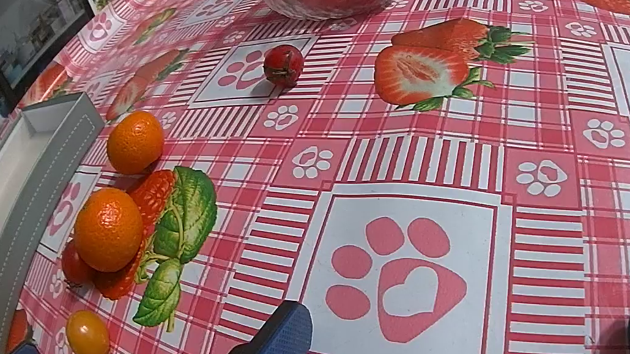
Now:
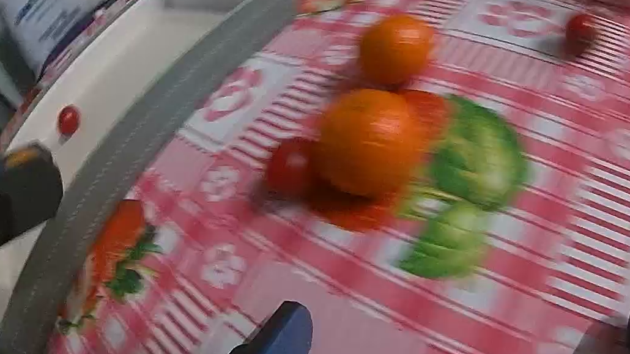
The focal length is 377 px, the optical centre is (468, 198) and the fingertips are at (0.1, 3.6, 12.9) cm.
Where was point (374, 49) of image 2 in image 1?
[113, 151]
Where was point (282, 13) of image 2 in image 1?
[89, 127]
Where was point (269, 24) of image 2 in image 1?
[81, 140]
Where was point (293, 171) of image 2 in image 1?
[75, 265]
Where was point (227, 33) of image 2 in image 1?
[52, 157]
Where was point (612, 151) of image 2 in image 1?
[291, 175]
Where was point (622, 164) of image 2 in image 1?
[298, 184]
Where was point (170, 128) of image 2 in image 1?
[32, 246]
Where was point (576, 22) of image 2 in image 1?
[272, 59]
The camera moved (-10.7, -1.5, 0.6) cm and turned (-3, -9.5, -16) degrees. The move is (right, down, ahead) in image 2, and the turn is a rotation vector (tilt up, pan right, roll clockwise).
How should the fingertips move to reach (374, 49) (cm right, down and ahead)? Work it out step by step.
Match in image 1: (113, 151)
Lens distortion: too large to triangulate
Depth by eye ≈ 15.1 cm
Right of the camera ≈ -4.1 cm
Down from the camera ≈ -6.5 cm
Offset = (right, down, depth) - fingertips = (-4.1, -6.5, 15.1) - (0.1, 3.6, 12.9) = (-4.2, -10.1, 2.2) cm
Is that point where the fingertips would close? no
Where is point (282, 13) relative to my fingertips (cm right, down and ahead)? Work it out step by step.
Match in image 1: (89, 127)
Lens distortion: too large to triangulate
Depth by eye ≈ 20.1 cm
Right of the camera ≈ -12.0 cm
Down from the camera ≈ -12.0 cm
Offset = (right, down, depth) - fingertips = (-12.0, -12.0, 20.1) - (0.1, 3.6, 12.9) = (-12.1, -15.6, 7.2) cm
Is that point where the fingertips would close? no
